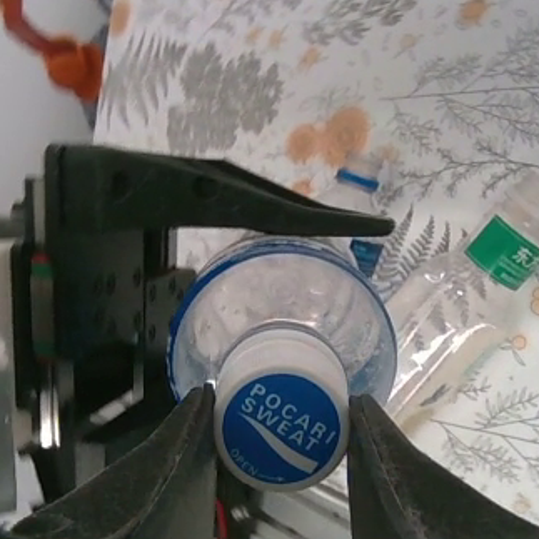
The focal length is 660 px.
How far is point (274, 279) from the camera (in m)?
0.179
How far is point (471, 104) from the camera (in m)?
0.414
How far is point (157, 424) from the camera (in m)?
0.205
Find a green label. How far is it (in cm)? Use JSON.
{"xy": [499, 249], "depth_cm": 35.0}
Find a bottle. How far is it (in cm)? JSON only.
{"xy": [451, 311], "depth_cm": 41.7}
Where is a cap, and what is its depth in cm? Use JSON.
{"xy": [281, 423], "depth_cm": 13.0}
